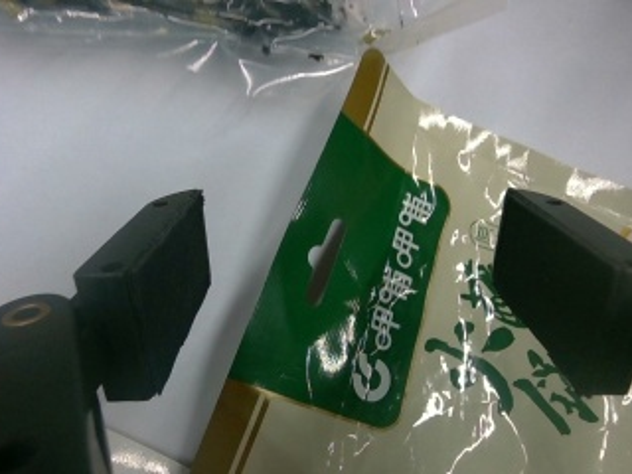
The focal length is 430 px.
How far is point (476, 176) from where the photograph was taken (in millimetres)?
147

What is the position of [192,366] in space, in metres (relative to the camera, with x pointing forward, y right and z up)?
(0.115, -0.033, -0.034)

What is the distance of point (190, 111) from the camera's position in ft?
0.463

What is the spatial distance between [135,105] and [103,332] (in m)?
0.091

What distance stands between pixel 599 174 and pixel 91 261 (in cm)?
17.1

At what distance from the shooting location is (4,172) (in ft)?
0.410

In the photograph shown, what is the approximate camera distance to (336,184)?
0.377 ft

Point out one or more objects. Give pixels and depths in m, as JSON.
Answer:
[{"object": "green header", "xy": [352, 297], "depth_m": 0.116}]

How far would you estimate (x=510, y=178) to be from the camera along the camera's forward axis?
151 mm

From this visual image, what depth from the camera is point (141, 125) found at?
13.7 cm

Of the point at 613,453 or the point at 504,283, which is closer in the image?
the point at 504,283

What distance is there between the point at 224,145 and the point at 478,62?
10.7cm

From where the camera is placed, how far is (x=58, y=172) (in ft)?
0.418

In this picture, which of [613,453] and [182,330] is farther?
[613,453]

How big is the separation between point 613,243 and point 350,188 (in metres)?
0.063

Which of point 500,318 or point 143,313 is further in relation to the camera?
point 500,318

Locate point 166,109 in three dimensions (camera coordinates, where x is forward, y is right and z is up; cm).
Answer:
(14.0, -4.8, 4.1)

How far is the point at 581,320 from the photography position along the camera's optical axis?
0.257 feet
